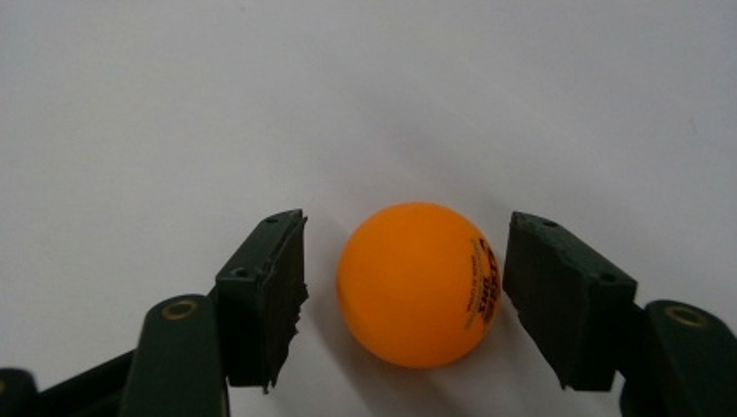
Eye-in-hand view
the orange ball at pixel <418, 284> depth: 8.2 centimeters
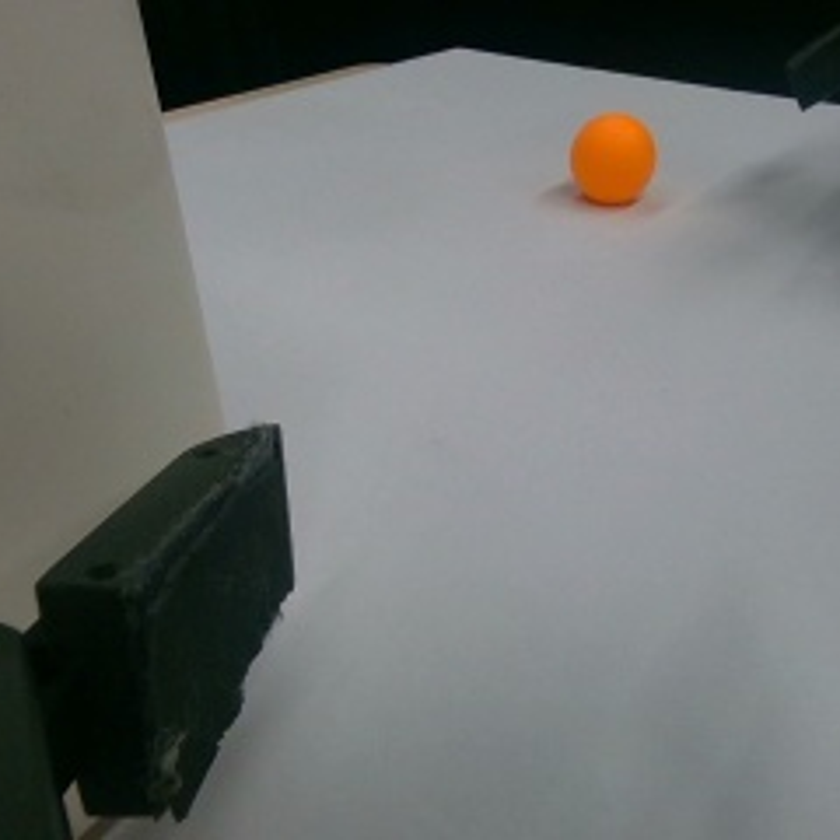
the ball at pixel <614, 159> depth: 34.5 centimeters
